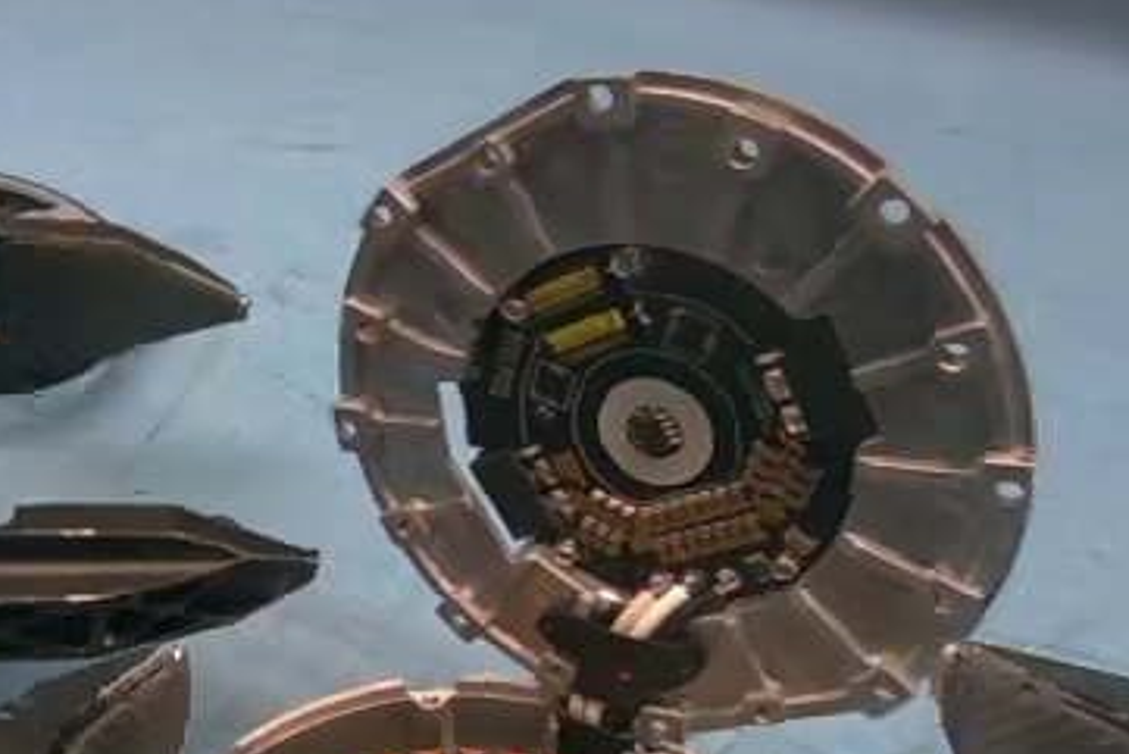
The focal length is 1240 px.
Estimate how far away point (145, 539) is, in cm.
20.1
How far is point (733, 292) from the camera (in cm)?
14.8
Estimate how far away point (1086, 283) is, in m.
0.339
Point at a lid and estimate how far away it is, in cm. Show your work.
Location: (680, 380)
Edge pixels: (345, 303), (1029, 494)
Apparent size = sqrt((1029 - 345)^2 + (494 - 303)^2) = 710 px
Actual size ≈ 9.0 cm
Distance = focal length * actual size / apparent size = 1240 * 9.0 / 710 = 15.7 cm
